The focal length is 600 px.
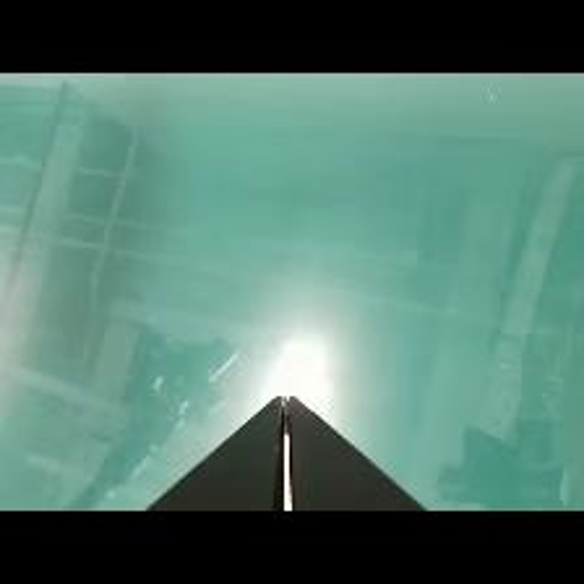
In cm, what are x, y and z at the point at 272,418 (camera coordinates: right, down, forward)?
(0.5, 2.3, 14.9)

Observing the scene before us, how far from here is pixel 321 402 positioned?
1.310 ft

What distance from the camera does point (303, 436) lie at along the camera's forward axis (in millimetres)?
142

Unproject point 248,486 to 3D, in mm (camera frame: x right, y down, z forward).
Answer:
(-1, 30, 112)

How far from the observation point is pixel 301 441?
142mm

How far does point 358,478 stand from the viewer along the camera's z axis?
11.7 cm

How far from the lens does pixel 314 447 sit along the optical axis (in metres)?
0.134

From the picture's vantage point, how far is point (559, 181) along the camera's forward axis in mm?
368

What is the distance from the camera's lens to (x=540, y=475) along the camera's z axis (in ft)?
1.144

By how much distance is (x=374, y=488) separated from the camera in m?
0.113

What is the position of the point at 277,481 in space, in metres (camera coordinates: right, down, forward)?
(0.005, 0.031, 0.118)

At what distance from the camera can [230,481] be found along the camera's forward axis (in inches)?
4.50
